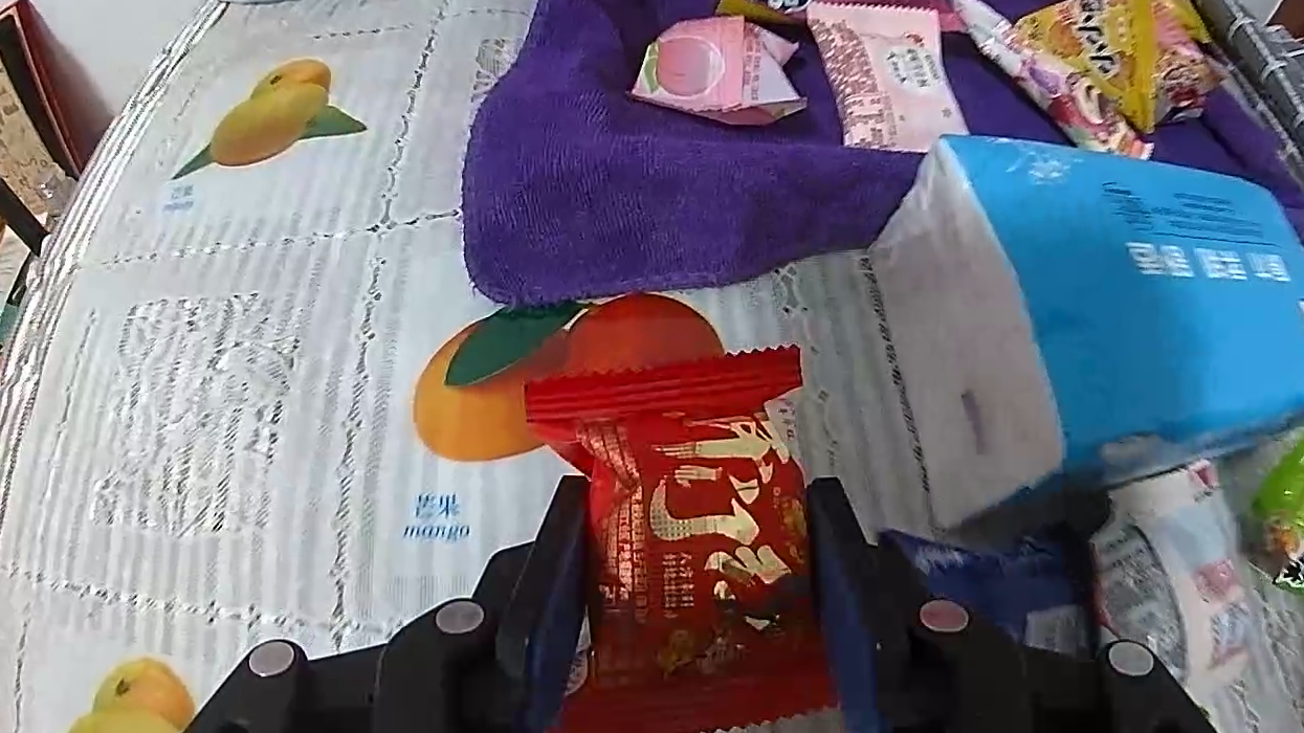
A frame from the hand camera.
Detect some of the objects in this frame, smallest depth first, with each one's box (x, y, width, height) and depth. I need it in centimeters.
- pink snack packet: [632, 16, 173, 110], 19.1 cm
- pink snack packet: [808, 2, 159, 151], 21.2 cm

